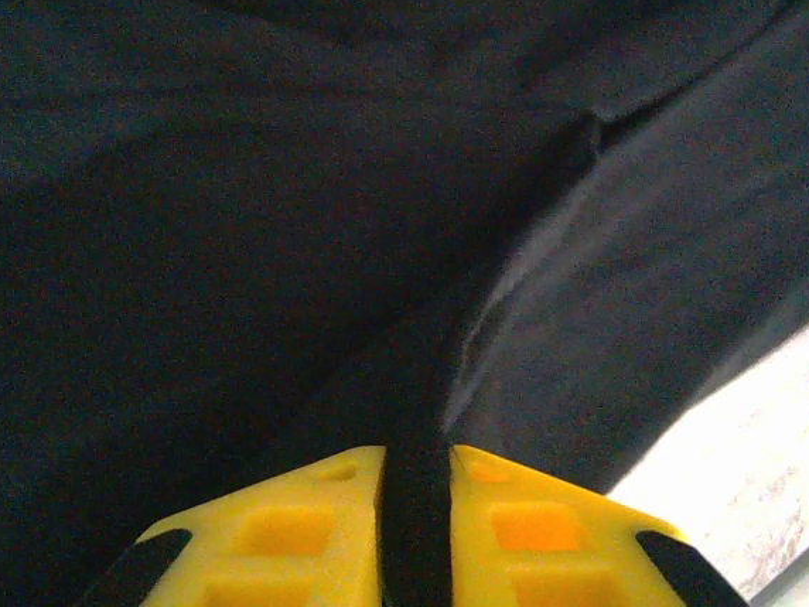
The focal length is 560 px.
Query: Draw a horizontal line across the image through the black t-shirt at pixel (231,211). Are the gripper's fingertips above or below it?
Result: Below.
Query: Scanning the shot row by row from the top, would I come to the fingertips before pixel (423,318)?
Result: No.
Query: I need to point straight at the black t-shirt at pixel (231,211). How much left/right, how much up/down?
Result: Left by 39 mm, up by 32 mm.
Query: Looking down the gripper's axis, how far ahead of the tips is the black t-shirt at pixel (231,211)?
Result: 42 mm.
